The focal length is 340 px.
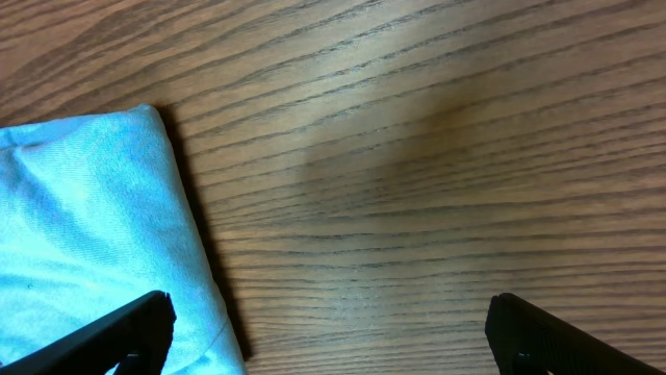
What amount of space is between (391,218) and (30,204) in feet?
0.591

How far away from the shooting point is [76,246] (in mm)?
168

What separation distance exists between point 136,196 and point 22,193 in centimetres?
6.2

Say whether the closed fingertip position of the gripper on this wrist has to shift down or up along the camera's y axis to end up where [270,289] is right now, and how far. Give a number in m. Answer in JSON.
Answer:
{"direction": "down", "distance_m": 0.025}

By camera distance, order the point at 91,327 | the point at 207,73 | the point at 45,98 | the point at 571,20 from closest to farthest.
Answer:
the point at 91,327, the point at 571,20, the point at 207,73, the point at 45,98

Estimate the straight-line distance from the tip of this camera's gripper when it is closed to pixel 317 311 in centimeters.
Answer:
10.7

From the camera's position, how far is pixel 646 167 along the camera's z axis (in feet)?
0.467

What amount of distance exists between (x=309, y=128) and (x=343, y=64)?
0.034 metres

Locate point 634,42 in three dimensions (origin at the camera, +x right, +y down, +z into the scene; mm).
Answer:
(118, -56, 130)

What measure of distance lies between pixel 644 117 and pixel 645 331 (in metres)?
0.106

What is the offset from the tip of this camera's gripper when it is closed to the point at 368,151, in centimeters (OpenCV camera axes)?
(1.9, -5.1, 6.7)

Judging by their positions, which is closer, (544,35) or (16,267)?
(544,35)

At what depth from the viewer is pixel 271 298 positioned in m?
0.198

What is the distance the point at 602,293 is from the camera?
162 mm

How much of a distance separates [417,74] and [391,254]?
3.51 inches

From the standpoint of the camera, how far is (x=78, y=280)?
192mm

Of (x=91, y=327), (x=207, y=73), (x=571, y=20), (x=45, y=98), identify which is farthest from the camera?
(x=45, y=98)

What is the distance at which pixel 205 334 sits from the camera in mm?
182

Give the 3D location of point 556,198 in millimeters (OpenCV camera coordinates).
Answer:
(103, 6, 153)

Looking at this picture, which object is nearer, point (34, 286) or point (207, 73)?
point (207, 73)

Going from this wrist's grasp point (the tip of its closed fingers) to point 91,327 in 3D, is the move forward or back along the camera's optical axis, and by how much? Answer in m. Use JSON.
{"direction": "back", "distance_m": 0.025}

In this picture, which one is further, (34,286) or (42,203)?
(34,286)

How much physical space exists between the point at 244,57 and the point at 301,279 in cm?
12.0

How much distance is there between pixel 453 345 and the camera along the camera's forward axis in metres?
0.185

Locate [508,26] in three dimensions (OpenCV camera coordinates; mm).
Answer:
(73, -65, 136)

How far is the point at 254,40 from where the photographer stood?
0.156 meters

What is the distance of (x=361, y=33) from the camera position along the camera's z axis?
0.482ft
